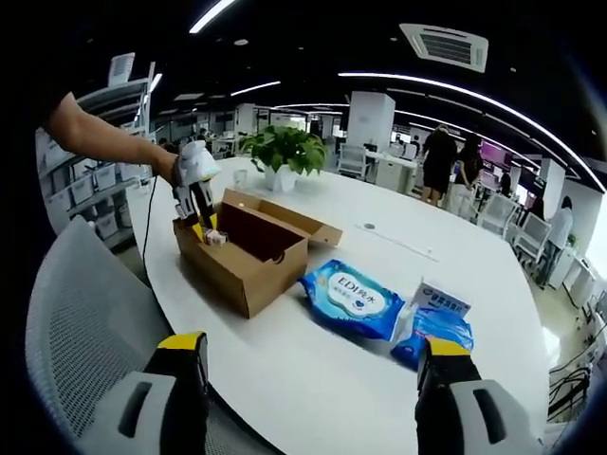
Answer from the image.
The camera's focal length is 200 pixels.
Question: Along the viewing direction, how far away is the white table at x=455, y=246, in metres? Reply in plain English.
Answer: That's 0.59 m.

Question: At what distance from the camera does the point at x=214, y=114 appear, in metres? Reply in plain English.
Answer: 4.97 m or so.

Question: Find the distance between the potted plant at x=283, y=152 and the camera. I need it in metres. Reply in plain English.
Answer: About 0.74 m.

Question: What's the z-distance of the point at x=238, y=93 from the camera, in metres? Reply in plain English.
Answer: I'd estimate 4.71 m.

